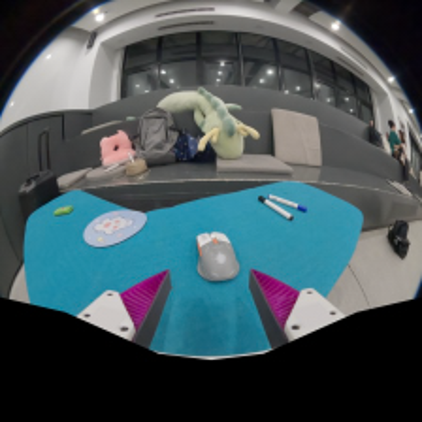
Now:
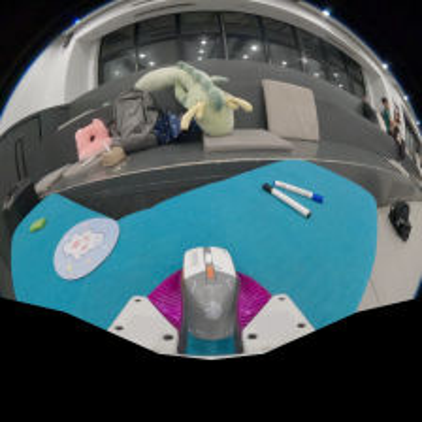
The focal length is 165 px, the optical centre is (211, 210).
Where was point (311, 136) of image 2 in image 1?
[314, 162]
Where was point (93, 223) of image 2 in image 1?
[122, 213]
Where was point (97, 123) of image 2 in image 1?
[121, 134]
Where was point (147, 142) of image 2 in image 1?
[167, 158]
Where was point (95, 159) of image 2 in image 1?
[119, 166]
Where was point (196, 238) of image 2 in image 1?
[205, 227]
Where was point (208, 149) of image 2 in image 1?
[219, 169]
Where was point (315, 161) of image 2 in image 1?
[311, 183]
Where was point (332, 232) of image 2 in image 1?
[309, 231]
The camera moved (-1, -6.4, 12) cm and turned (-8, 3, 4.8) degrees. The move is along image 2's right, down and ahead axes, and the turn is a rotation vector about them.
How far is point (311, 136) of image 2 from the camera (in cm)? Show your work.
In image 1: (314, 162)
Lens distortion: too large to triangulate
Estimated depth ≈ 102.0 cm
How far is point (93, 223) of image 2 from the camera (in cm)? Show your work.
In image 1: (122, 213)
Lens distortion: too large to triangulate
Estimated depth ≈ 33.7 cm
